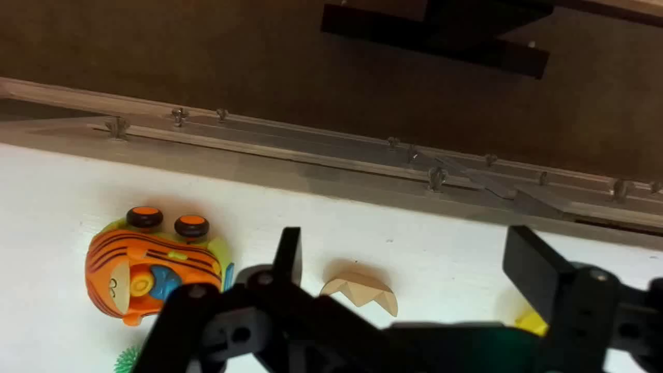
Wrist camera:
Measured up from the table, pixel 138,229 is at 1.0 inches.
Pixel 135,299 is 2.1 inches above the table.
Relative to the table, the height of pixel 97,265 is 2.2 inches.
